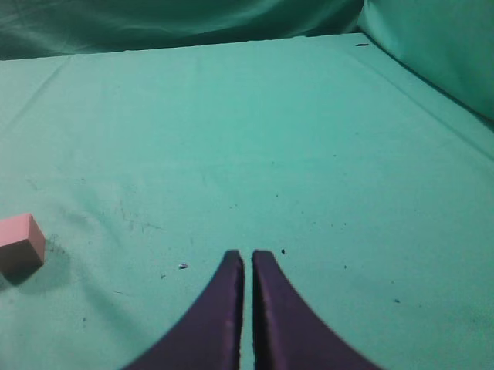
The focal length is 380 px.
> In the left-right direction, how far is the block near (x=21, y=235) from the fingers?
135 mm to the left
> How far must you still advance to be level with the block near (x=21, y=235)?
101 mm
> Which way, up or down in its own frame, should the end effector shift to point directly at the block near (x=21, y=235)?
down
